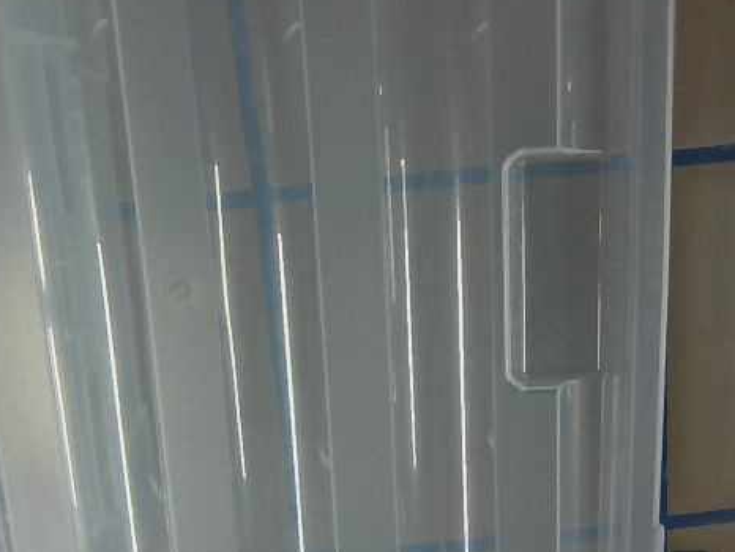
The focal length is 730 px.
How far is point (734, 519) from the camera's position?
1.565 ft

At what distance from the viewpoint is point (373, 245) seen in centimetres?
44.0

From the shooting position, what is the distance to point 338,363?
45.0 centimetres

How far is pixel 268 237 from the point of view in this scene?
43.6 cm

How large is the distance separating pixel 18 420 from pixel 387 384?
22.2 cm

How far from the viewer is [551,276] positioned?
1.464ft

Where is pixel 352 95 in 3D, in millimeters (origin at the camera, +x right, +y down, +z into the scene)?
(-8, -103, 426)

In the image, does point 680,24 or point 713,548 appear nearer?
point 680,24

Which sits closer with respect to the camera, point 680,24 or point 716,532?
point 680,24

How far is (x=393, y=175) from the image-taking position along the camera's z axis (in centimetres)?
43.4

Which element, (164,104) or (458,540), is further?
(458,540)

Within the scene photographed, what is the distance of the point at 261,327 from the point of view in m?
0.444

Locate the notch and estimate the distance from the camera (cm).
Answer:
(562,270), 44.6 cm

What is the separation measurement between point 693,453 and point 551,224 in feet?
0.594

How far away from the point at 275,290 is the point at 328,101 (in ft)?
0.377

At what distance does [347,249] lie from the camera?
0.440m

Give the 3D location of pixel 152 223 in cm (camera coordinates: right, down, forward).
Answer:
(-12.5, -3.0, 43.0)

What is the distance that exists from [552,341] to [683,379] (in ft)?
0.299
